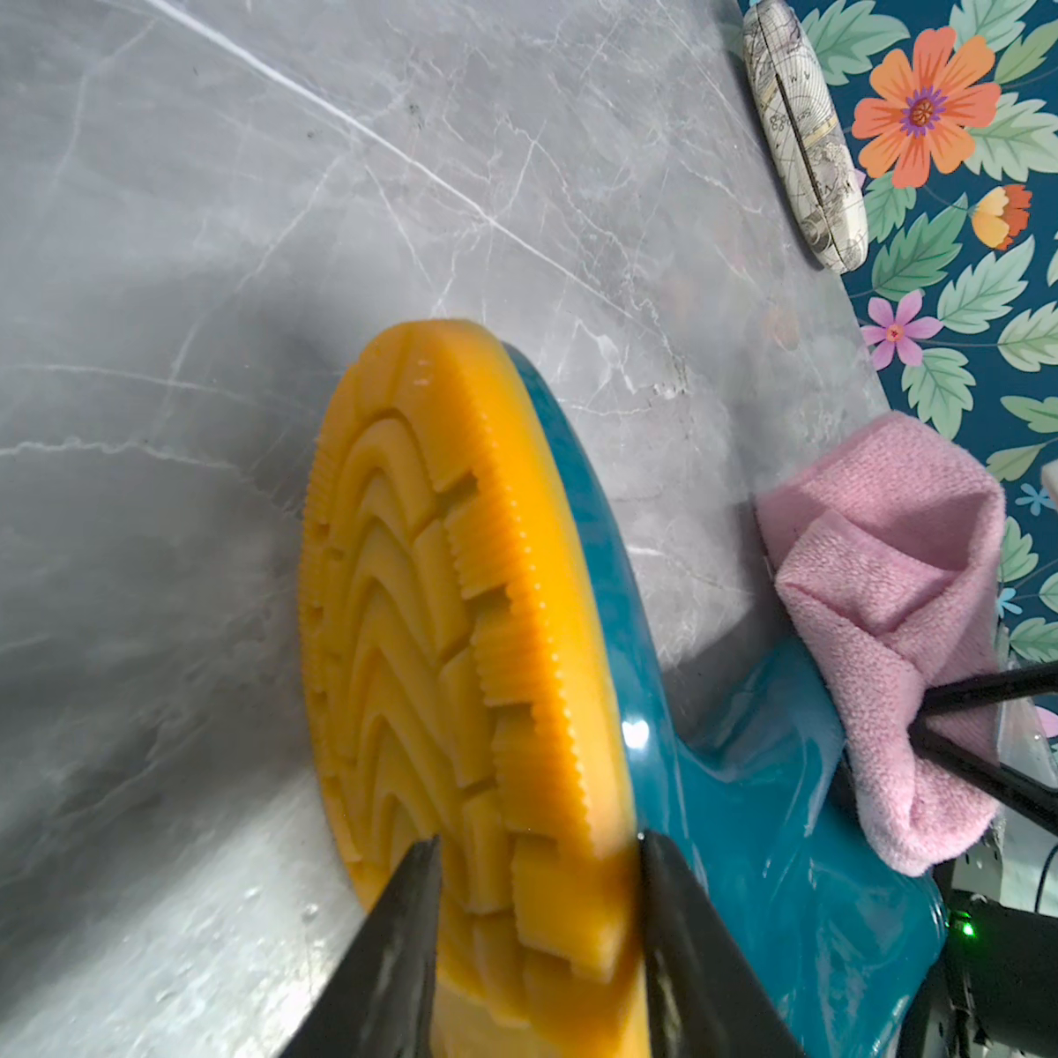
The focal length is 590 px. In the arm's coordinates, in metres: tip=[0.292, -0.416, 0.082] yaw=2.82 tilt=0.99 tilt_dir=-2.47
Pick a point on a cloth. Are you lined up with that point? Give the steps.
Cloth: pixel (895, 586)
Going straight down, the gripper lands at: (377, 823)
Gap right in the image ≈ 0.199 m
Gap up in the image ≈ 0.074 m
Image right, in the arm's axes = (cos(yaw), sin(yaw)) = (cos(2.82), sin(2.82)) = (-0.949, 0.316)
Image up, in the arm's axes = (-sin(yaw), cos(yaw)) = (-0.316, -0.949)
Move = gap right × image right + gap up × image up = 0.199 × (-0.949, 0.316) + 0.074 × (-0.316, -0.949) = (-0.212, -0.007) m
New position = tip + move = (0.292, -0.416) + (-0.212, -0.007) = (0.080, -0.423) m
Distance to move = √((-0.212)² + (-0.007)²) = 0.212 m
Lined up (within 0.02 m)? 0.212 ≥ 0.02, so no
